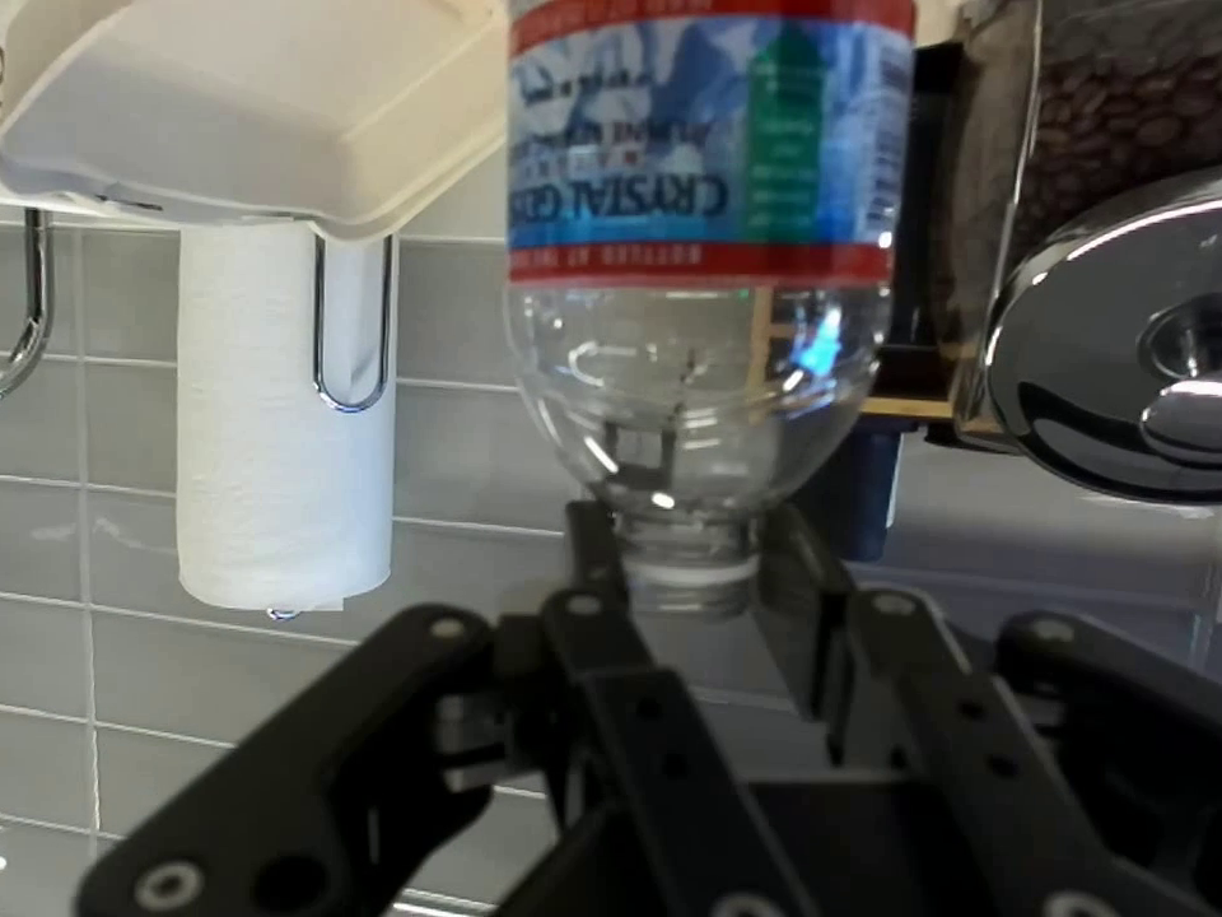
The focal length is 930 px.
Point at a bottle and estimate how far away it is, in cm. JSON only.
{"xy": [707, 167], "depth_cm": 12.8}
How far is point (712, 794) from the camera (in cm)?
8.3
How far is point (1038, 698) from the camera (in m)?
0.116
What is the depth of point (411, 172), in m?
0.465
